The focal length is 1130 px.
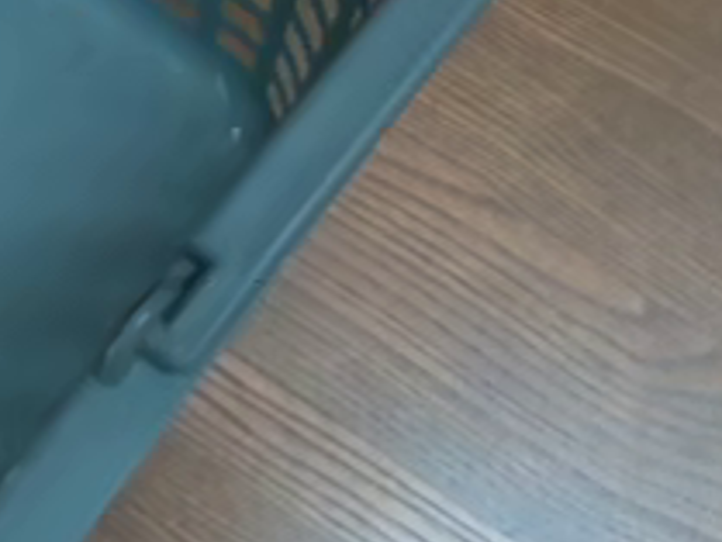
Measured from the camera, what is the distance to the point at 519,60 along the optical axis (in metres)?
0.52

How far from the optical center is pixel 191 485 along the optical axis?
0.46 metres

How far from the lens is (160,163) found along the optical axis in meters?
0.45

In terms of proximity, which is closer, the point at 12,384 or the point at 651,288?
the point at 12,384

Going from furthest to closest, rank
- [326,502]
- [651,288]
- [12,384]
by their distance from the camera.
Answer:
1. [651,288]
2. [326,502]
3. [12,384]

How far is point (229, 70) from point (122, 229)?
0.08 m

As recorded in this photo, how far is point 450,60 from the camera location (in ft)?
1.68

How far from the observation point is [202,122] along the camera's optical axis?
18.07 inches

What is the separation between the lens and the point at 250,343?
47.2 centimetres

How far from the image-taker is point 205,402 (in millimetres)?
465

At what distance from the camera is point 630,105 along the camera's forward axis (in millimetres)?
517

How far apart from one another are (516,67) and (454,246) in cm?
9.0

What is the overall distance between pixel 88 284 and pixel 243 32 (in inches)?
4.50

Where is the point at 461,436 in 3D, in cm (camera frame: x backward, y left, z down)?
(-47.4, -4.3, 7.1)

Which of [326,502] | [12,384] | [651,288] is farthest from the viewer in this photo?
[651,288]

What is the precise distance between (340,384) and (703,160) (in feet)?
0.65

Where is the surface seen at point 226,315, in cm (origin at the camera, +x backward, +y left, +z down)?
(-19.2, 2.3, 0.8)

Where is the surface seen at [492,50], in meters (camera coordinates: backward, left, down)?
(-0.515, -0.060, -0.100)

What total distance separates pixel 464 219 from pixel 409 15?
29.4 cm

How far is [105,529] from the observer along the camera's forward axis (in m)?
0.45

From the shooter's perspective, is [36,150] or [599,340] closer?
[36,150]

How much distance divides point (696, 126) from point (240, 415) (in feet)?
0.81

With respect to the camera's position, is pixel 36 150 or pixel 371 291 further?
pixel 371 291
